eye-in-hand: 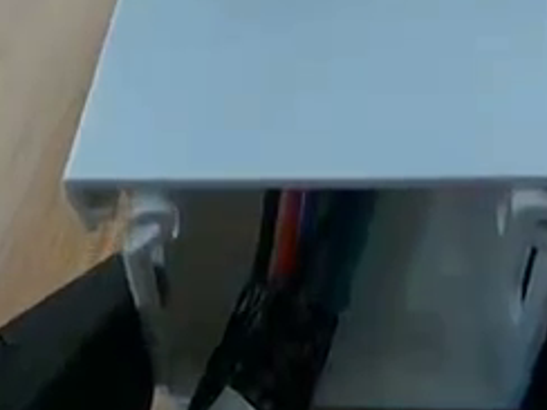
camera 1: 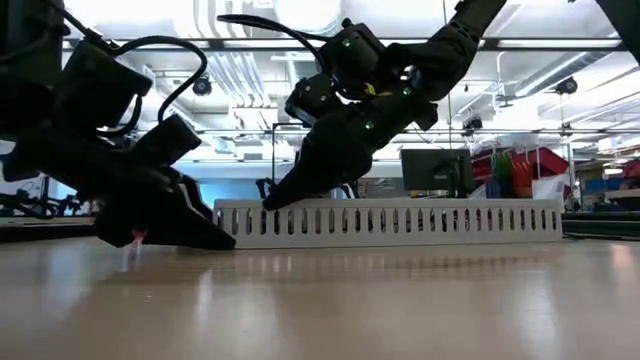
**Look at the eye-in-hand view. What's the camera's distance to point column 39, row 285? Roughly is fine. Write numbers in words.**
One hundred thirty-three millimetres.

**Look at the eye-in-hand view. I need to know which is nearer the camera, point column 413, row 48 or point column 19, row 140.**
Point column 413, row 48.

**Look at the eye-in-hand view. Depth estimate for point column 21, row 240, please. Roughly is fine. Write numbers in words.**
One hundred thirty-nine millimetres.

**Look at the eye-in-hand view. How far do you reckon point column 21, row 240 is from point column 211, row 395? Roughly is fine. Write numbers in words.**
Sixty-one millimetres.

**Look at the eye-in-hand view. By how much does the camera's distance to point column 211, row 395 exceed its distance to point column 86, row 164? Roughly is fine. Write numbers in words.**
Twenty-eight millimetres.

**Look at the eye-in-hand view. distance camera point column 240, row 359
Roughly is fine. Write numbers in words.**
Ninety-nine millimetres.

